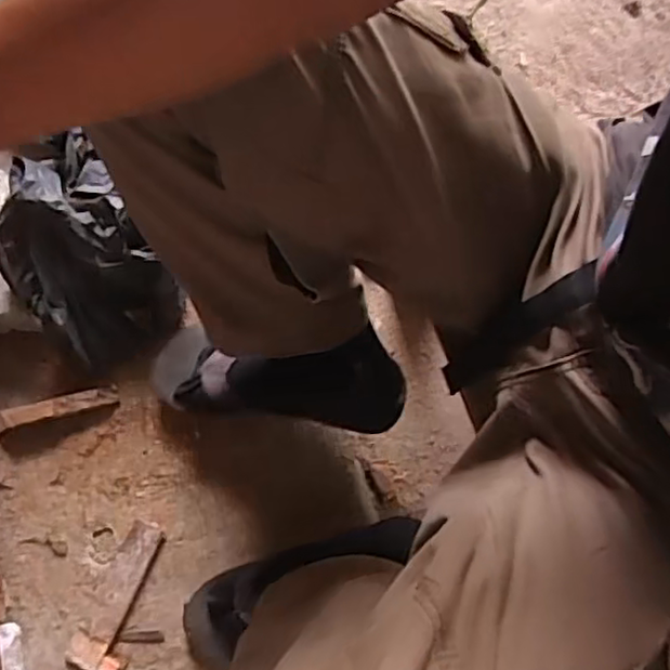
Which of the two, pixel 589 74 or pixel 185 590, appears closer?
pixel 185 590

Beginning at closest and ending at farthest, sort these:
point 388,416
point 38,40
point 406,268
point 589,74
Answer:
point 38,40, point 406,268, point 388,416, point 589,74

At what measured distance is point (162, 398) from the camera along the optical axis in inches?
30.22

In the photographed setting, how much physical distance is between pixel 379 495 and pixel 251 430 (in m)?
0.160

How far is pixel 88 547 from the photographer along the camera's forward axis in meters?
0.772

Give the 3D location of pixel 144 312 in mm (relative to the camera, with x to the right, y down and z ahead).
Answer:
(-212, -26, 779)

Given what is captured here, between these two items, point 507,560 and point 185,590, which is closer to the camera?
point 507,560

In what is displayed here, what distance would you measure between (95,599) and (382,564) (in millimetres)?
344

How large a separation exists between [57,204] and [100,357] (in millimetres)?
174

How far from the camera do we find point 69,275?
2.435 feet

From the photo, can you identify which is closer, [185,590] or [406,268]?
[406,268]

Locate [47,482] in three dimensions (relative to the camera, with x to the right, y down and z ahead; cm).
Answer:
(-32.2, 16.4, 78.9)

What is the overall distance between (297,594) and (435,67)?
407 millimetres

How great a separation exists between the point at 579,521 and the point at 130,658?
21.34 inches

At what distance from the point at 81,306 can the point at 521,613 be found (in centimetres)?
57.0

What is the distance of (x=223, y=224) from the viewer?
0.484 meters

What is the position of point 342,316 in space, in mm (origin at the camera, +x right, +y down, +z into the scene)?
(6, -16, 590)

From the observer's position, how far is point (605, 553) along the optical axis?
0.387 m

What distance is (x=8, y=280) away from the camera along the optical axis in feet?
2.450

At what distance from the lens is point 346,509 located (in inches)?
31.26

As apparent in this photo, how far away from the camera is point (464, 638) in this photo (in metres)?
0.332

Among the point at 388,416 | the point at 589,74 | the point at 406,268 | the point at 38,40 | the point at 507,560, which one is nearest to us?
the point at 38,40

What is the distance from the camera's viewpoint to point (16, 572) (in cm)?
77.0
